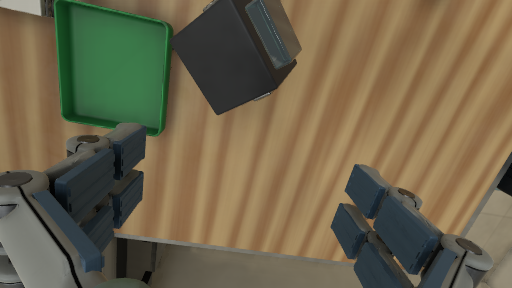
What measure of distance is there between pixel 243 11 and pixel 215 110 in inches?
2.86

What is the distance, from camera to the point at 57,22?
0.287 metres

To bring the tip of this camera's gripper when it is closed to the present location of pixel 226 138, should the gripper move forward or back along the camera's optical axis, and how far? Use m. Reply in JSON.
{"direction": "forward", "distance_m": 0.230}

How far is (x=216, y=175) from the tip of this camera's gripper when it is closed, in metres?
0.260

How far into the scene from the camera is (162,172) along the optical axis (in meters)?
0.392

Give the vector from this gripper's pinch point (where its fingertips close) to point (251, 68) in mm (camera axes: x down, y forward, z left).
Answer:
(-72, 14, -2)

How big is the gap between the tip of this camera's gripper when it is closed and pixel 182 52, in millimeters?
103

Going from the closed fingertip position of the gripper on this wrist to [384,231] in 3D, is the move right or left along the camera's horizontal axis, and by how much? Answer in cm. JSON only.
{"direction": "right", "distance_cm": 6.4}

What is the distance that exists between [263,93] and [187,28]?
0.066m

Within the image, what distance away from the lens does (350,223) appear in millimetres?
140

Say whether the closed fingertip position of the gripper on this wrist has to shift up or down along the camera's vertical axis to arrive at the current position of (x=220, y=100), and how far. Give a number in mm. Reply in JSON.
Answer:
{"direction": "up", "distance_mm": 55}

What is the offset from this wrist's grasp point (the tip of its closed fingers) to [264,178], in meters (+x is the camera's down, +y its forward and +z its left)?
(0.035, 0.258, -0.019)

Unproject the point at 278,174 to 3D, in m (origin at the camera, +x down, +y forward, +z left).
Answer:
(0.051, 0.404, -0.037)

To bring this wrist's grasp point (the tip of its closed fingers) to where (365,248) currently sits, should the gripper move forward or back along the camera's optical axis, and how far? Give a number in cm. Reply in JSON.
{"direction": "back", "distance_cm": 2.5}

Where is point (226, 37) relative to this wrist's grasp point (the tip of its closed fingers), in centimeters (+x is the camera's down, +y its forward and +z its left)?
(-9.0, 0.9, 1.4)

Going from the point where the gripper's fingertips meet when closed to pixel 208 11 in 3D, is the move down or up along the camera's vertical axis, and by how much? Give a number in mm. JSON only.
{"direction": "up", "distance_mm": 105}

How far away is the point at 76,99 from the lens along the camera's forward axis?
0.342 m

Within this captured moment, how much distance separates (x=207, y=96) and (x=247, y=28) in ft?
0.195

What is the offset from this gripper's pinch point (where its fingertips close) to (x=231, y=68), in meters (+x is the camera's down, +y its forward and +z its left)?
(-0.074, 0.019, 0.012)

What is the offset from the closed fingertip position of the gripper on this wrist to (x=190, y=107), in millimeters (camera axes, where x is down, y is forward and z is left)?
(-76, 210, 91)
